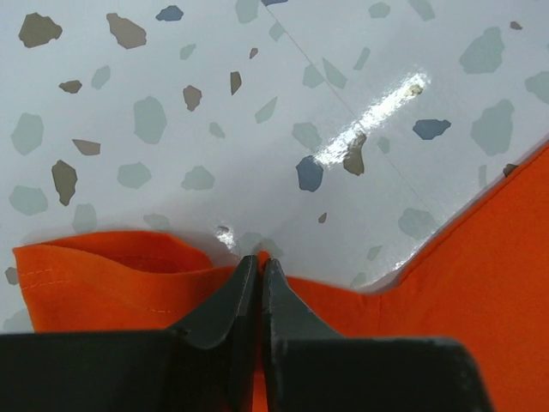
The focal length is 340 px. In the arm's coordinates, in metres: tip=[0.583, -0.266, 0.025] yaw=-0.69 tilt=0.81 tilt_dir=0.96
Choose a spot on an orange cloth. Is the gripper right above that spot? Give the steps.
Orange cloth: pixel (473, 287)
Going straight down, the gripper lands at: (262, 262)
Offset right in the picture ≈ 0.094 m
Offset up in the picture ≈ -0.009 m
Picture right, in the arm's axes = (cos(yaw), sin(yaw)) = (cos(-0.69), sin(-0.69)) = (0.771, -0.637)
Picture up, in the arm's axes = (-sin(yaw), cos(yaw)) = (0.637, 0.771)
Move = offset right × picture right + offset up × picture up = 0.094 × (0.771, -0.637) + (-0.009) × (0.637, 0.771) = (0.067, -0.067) m
New position = tip + move = (0.583, -0.266) + (0.067, -0.067) = (0.650, -0.333) m
Length of the move = √(0.067² + (-0.067)²) = 0.095 m
Lined up (within 0.02 m)? 0.095 ≥ 0.02, so no
